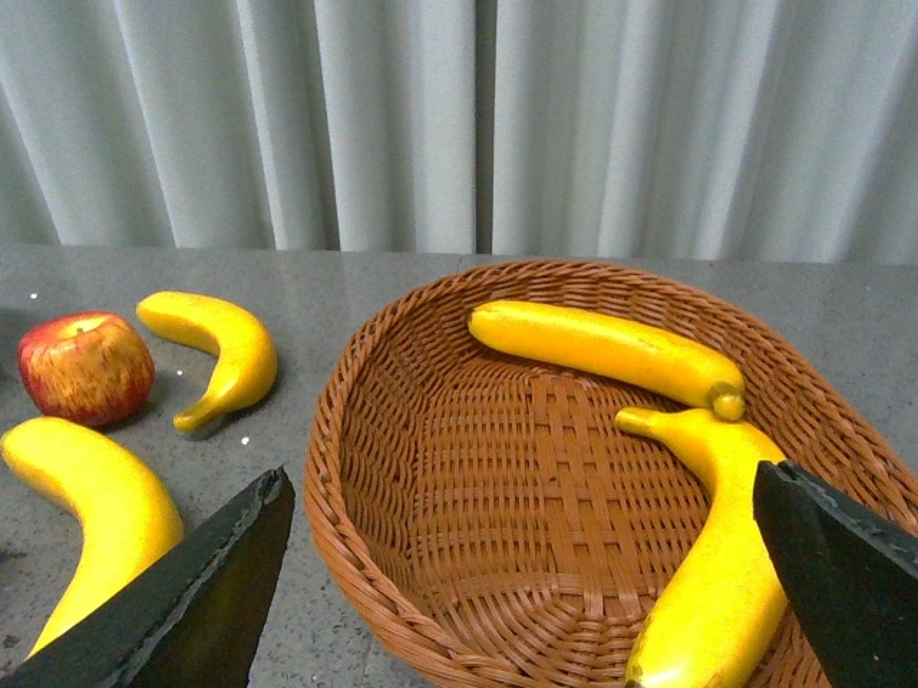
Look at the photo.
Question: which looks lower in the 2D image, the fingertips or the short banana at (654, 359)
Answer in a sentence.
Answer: In the 2D image, the fingertips appear lower than the short banana at (654, 359).

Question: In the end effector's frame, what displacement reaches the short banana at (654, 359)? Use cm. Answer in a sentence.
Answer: The TCP reaches the short banana at (654, 359) after a tool-frame translation of 10.8 cm to the right, 10.6 cm down and 21.9 cm forward.

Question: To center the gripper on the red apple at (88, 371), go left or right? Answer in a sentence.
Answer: Horizontally, the red apple at (88, 371) is offset from the gripper to the left.

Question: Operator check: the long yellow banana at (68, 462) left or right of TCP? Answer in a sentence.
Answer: Compared with the jaws, the long yellow banana at (68, 462) is off to the left.

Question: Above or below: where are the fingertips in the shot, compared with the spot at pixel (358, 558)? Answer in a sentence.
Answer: The fingertips appear above the spot at pixel (358, 558) in the shot.

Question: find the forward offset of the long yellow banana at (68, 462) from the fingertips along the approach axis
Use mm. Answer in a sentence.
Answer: The along-axis distance from the fingertips to the long yellow banana at (68, 462) works out to 142 mm.

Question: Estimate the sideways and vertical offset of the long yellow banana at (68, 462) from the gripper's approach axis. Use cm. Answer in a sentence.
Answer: The alignment correction needed for the long yellow banana at (68, 462) in the gripper frame is 20.6 cm to the left and 12.2 cm down.

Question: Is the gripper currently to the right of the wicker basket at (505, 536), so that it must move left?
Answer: No.

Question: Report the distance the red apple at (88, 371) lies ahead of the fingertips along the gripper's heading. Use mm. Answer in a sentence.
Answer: To be level with the red apple at (88, 371), the gripper must still advance 210 mm.

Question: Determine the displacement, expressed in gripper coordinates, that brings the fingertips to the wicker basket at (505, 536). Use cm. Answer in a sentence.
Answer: The TCP reaches the wicker basket at (505, 536) after a tool-frame translation of 1.4 cm to the right, 14.5 cm down and 11.7 cm forward.

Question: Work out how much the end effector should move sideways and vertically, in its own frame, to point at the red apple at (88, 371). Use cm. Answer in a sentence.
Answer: To center the red apple at (88, 371) on the tool axis, the gripper moves 23.1 cm to the left and 11.1 cm down.

